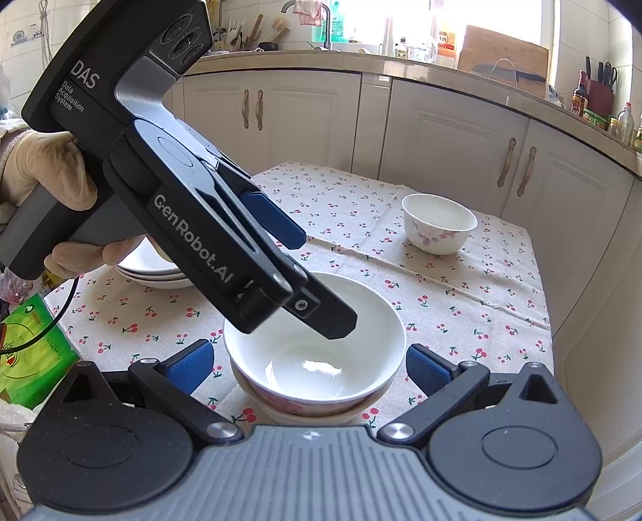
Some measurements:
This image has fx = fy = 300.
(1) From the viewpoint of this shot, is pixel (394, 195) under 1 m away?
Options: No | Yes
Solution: Yes
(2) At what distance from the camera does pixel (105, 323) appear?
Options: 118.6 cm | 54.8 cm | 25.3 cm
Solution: 25.3 cm
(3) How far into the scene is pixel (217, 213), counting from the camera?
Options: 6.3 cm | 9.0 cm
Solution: 9.0 cm
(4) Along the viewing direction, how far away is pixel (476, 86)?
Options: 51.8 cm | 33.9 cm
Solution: 51.8 cm
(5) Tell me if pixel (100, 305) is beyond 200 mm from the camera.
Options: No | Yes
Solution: Yes
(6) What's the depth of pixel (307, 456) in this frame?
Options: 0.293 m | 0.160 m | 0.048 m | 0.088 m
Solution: 0.048 m
